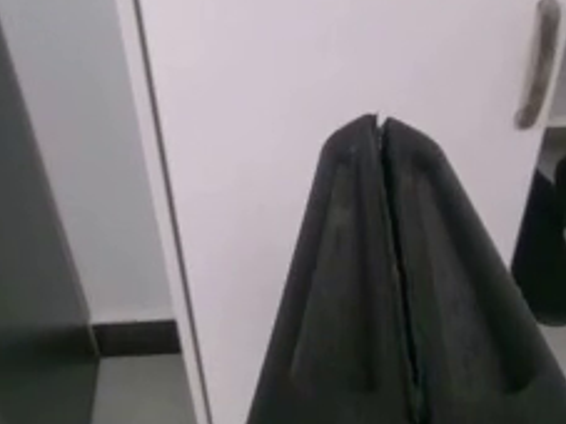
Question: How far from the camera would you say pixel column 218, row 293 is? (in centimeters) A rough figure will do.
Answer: About 58 cm.

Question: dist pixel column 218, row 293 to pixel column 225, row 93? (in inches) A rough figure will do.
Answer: Around 7 in.

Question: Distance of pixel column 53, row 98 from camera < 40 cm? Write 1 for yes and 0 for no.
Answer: 0

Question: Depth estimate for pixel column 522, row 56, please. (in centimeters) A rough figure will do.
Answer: Close to 45 cm.

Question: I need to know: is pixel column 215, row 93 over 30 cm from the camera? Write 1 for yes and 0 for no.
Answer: 1

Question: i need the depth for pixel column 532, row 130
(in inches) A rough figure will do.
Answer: Maybe 19 in.

